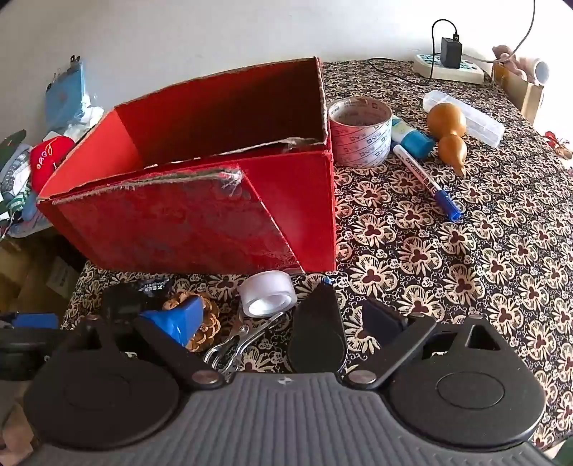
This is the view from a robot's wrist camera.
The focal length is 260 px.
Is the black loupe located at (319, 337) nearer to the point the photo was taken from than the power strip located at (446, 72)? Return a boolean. true
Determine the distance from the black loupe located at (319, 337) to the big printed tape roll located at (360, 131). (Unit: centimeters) 21.3
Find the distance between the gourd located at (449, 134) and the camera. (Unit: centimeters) 27.1
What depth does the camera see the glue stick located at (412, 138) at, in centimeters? 30.2
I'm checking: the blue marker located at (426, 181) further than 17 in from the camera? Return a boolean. false
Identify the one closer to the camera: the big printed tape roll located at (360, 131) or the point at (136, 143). big printed tape roll located at (360, 131)
